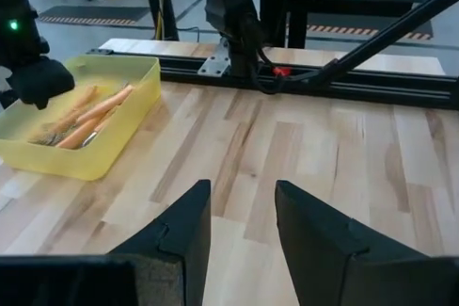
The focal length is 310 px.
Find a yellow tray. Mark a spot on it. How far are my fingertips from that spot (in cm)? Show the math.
Where the fingertips would meet: at (244, 192), depth ≈ 11.0 cm
Yellow tray: at (102, 71), depth ≈ 61.4 cm
Forward = object depth - fingertip depth = 61.4 - 11.0 = 50.4 cm
Right of the fingertips ≈ -24.1 cm
Down from the fingertips ≈ -15.7 cm
Distance = √(forward² + right² + down²) = √(50.4² + (-24.1)² + (-15.7)²) = 58.0 cm
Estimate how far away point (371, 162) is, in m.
0.41
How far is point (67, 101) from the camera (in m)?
0.57
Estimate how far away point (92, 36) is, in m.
3.14
